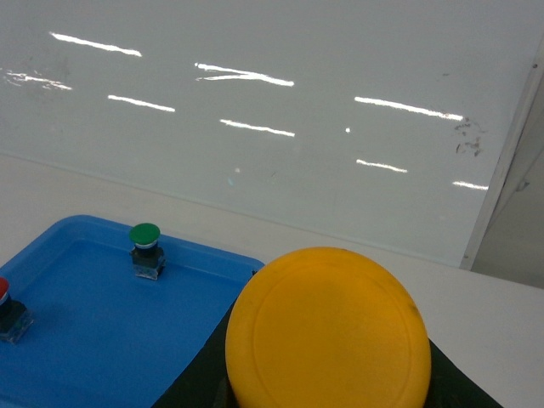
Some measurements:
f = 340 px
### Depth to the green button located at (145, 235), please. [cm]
The green button located at (145, 235) sits about 43.2cm away.

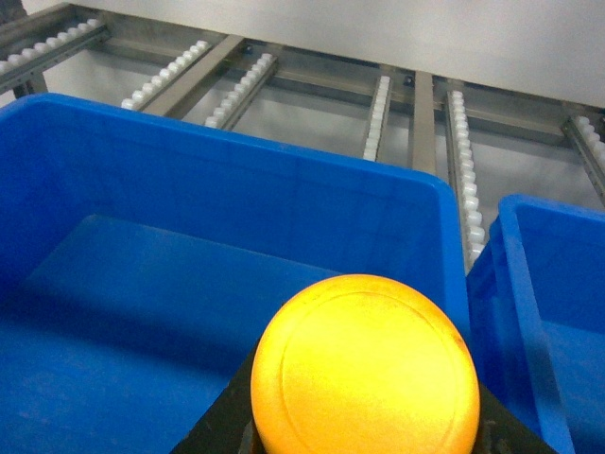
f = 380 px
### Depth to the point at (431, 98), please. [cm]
The point at (431, 98) sits about 78.9cm away.

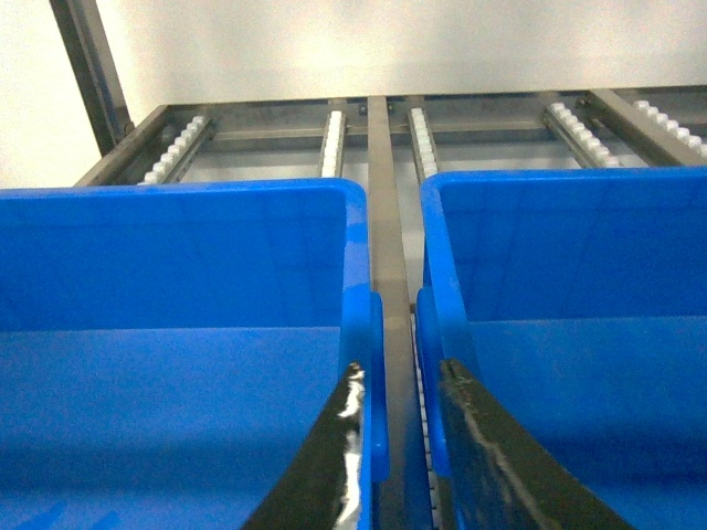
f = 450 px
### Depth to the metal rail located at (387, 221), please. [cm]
The metal rail located at (387, 221) sits about 56.0cm away.

